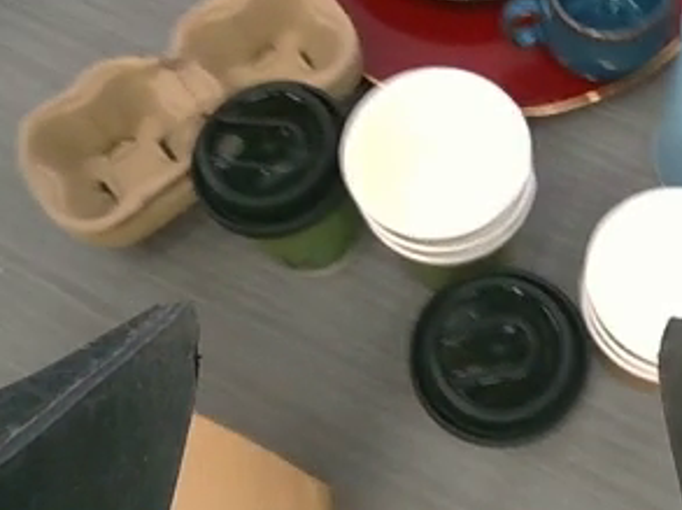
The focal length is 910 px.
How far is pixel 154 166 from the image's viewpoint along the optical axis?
0.593m

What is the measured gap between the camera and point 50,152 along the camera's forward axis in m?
0.577

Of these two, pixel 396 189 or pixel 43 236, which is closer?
pixel 396 189

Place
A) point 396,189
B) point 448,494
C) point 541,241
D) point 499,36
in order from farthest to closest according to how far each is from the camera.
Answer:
point 499,36 → point 541,241 → point 448,494 → point 396,189

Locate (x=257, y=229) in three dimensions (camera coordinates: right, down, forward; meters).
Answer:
(-0.041, -0.013, 0.469)

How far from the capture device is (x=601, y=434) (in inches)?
19.94

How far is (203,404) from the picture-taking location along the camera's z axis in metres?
0.558

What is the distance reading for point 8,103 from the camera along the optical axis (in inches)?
26.04

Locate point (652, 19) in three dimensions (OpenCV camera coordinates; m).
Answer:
(0.185, -0.140, 0.520)

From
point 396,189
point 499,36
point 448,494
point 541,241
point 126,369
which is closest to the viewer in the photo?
point 126,369

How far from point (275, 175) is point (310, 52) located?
0.160 metres

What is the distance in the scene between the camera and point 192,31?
22.86 inches

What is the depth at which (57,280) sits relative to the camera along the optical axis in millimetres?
605

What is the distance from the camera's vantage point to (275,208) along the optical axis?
464 mm

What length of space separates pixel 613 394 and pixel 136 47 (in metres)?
0.404

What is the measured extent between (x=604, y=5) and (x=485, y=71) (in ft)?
0.286

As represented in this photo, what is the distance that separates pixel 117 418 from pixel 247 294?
1.512ft

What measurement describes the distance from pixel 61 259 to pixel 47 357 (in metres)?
0.064

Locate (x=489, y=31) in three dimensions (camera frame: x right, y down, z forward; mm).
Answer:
(100, -150, 600)

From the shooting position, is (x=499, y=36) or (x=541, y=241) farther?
(x=499, y=36)

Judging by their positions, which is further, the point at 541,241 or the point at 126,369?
the point at 541,241

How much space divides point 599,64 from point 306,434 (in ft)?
0.932

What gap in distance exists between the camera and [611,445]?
19.80 inches
